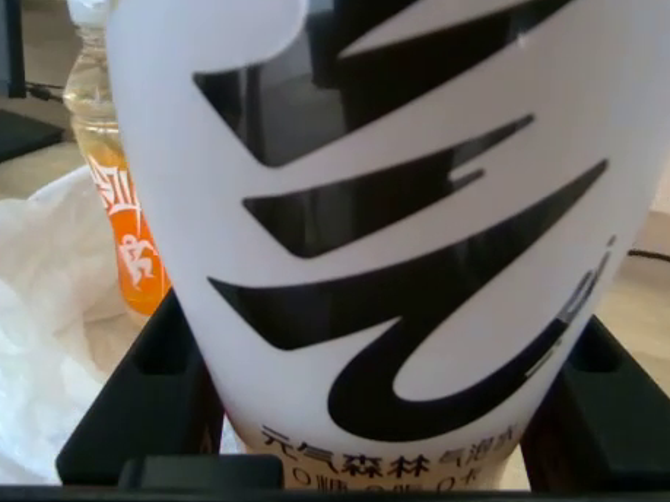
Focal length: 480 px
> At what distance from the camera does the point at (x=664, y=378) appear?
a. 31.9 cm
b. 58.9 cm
a
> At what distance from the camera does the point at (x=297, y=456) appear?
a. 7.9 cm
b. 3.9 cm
a
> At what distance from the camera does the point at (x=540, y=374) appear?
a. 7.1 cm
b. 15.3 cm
a
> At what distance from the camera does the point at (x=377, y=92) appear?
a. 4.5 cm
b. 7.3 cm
a
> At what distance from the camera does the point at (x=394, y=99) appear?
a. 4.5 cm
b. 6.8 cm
a
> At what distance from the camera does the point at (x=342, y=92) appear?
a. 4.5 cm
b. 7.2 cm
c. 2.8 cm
a
